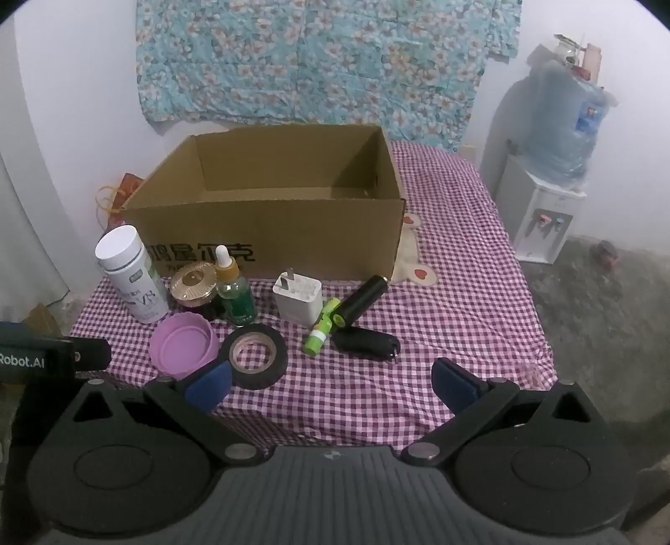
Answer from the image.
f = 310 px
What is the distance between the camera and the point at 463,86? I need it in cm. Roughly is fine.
81 centimeters
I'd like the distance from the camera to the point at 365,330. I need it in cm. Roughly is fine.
29 centimeters
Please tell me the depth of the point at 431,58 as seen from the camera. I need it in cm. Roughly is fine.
76 centimeters
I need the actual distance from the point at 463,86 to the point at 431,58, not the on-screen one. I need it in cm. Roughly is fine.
14 centimeters
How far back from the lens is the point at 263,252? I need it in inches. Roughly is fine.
12 inches
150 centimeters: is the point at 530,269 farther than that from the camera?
no
